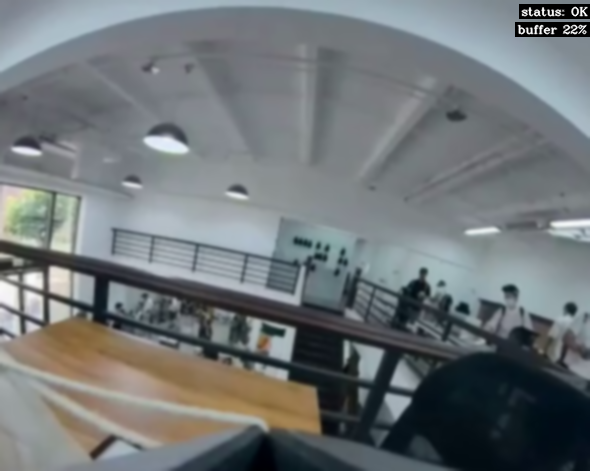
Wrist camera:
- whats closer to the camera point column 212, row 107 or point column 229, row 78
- Point column 229, row 78.
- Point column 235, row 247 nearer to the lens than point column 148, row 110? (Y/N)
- N.
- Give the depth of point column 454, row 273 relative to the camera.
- 650cm.
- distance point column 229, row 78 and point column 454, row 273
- 698cm.
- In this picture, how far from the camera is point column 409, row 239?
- 663cm.
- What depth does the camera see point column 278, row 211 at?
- 677cm.
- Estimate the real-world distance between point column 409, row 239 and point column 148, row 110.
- 668cm.
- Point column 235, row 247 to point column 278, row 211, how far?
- 154cm.
